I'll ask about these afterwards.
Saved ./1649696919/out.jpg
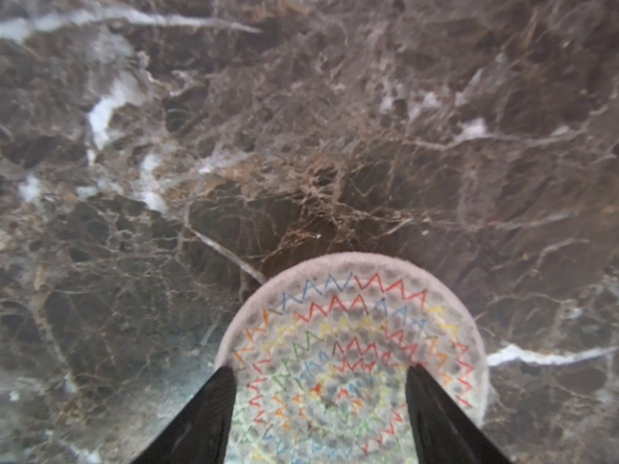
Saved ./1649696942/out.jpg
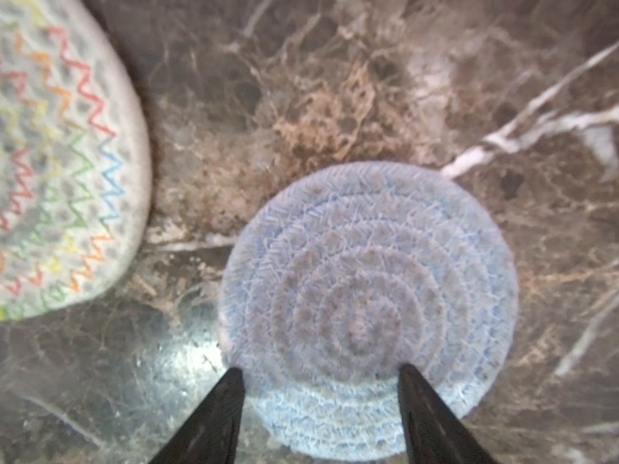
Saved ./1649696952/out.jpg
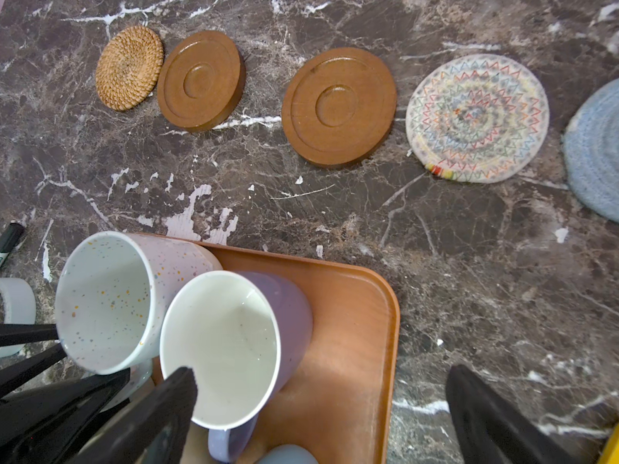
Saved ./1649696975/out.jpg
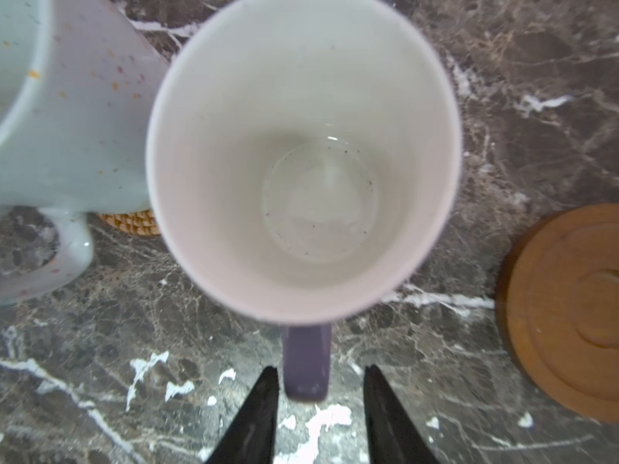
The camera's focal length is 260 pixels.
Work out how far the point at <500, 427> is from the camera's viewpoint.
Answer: 14.8 cm
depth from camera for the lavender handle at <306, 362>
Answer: 8.1 cm
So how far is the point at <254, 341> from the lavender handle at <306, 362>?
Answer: 9.7 cm
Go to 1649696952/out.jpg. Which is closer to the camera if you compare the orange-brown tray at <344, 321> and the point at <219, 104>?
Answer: the orange-brown tray at <344, 321>
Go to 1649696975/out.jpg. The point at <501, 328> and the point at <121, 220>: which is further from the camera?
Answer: the point at <121, 220>
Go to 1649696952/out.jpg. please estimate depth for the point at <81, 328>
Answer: 19.8 cm
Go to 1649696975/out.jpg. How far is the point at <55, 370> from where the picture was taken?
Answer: 18.3 cm
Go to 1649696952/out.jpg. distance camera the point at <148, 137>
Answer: 32.2 cm
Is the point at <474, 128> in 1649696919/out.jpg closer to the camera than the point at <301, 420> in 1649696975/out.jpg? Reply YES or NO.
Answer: YES
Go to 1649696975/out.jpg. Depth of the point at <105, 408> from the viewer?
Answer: 17.8 cm
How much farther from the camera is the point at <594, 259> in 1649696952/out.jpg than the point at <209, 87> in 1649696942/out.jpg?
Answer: 10.5 cm
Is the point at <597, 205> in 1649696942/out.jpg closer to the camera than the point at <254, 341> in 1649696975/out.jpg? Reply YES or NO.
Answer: YES
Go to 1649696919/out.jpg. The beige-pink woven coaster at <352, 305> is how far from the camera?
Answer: 9.5 cm
